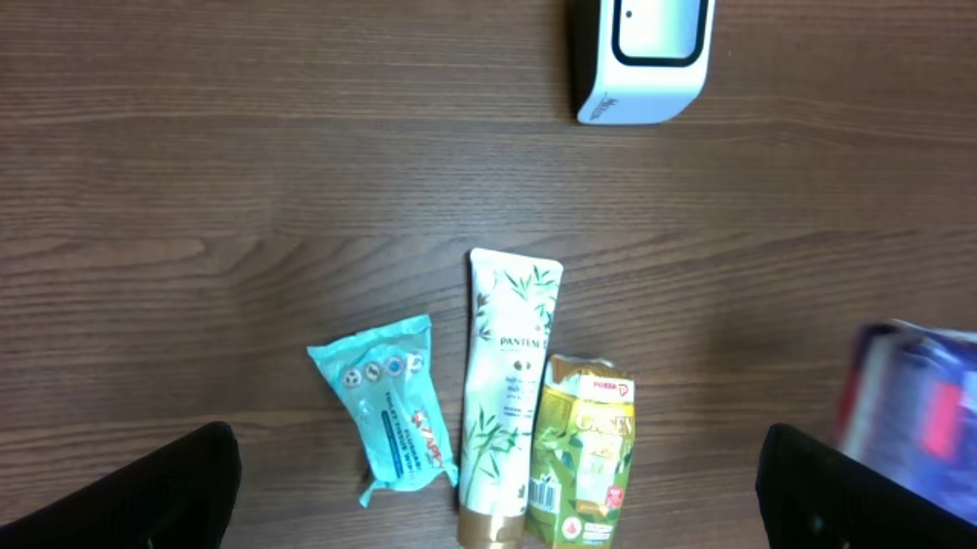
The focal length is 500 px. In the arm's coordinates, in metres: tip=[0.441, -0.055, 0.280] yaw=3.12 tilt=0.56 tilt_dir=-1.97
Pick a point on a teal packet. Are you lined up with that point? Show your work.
Teal packet: pixel (374, 365)
Where the gripper would land: (404, 344)
Offset right in the picture ≈ -0.021 m
Offset up in the picture ≈ -0.013 m
Picture right, in the arm's axes = (cos(yaw), sin(yaw)) = (cos(3.12), sin(3.12)) = (-1.000, 0.022)
Picture up, in the arm's axes = (-sin(yaw), cos(yaw)) = (-0.022, -1.000)
Move = offset right × picture right + offset up × picture up = -0.021 × (-1.000, 0.022) + (-0.013) × (-0.022, -1.000) = (0.021, 0.013) m
Target = tip + move = (0.441, -0.055) + (0.021, 0.013) = (0.462, -0.042) m
Length of the move = √(0.021² + 0.013²) = 0.025 m
Lined up (within 0.02 m)? 0.025 ≥ 0.02, so no
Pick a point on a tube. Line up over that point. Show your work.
Tube: pixel (513, 279)
Where the gripper would land: (404, 344)
Offset right in the picture ≈ 0.080 m
Offset up in the picture ≈ 0.048 m
Picture right, in the arm's axes = (cos(yaw), sin(yaw)) = (cos(3.12), sin(3.12)) = (-1.000, 0.022)
Picture up, in the arm's axes = (-sin(yaw), cos(yaw)) = (-0.022, -1.000)
Move = offset right × picture right + offset up × picture up = 0.080 × (-1.000, 0.022) + 0.048 × (-0.022, -1.000) = (-0.081, -0.046) m
Target = tip + move = (0.441, -0.055) + (-0.081, -0.046) = (0.360, -0.101) m
Length of the move = √((-0.081)² + (-0.046)²) = 0.093 m
Lined up before the move (within 0.02 m)? 0.093 ≥ 0.02, so no
